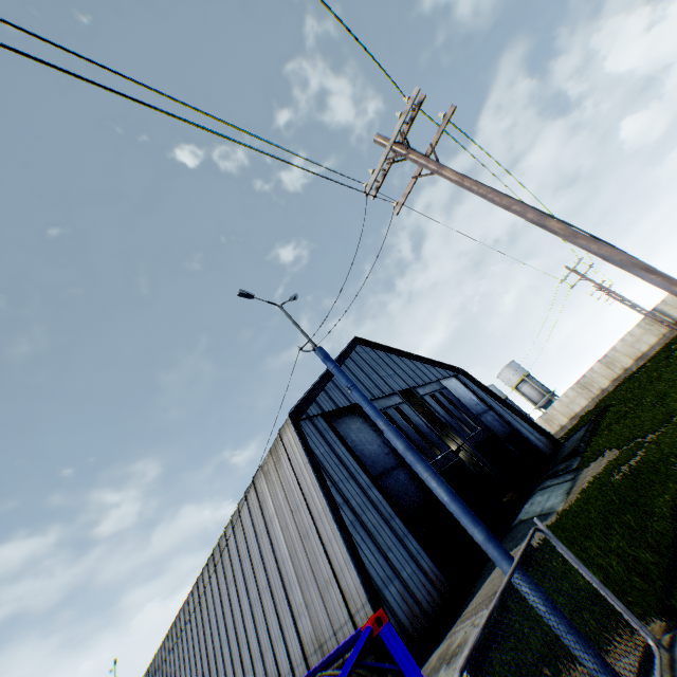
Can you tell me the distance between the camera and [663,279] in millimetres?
4816

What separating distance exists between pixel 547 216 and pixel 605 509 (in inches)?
424

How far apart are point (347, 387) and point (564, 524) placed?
38.0 feet

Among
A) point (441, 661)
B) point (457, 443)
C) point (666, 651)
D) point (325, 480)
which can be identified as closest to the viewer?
point (666, 651)

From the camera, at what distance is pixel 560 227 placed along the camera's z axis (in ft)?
18.4

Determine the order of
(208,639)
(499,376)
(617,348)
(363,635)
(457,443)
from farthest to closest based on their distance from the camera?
(499,376) > (617,348) > (457,443) > (208,639) > (363,635)

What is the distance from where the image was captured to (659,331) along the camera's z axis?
41.0 metres

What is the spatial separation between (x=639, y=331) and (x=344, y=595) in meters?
48.4

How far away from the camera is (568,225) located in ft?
18.5

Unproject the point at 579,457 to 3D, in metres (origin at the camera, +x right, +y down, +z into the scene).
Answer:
(16.54, 8.18, 23.27)

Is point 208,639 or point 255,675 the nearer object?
point 255,675

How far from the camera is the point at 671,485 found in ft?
29.7

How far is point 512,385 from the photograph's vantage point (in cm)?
5772

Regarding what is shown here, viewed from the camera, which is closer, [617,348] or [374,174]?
[374,174]

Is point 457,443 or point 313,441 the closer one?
point 313,441

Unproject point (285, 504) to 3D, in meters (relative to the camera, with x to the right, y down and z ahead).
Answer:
(-2.75, 8.52, 17.42)

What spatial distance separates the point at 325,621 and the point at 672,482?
43.7 ft

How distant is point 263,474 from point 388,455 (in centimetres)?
741

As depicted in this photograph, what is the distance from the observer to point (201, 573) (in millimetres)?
25391

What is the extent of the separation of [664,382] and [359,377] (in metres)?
18.6

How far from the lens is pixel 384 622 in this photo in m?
3.81

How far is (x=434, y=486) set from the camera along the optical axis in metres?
6.48

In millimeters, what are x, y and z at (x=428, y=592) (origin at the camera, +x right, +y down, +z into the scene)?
(3713, 10446, 13898)
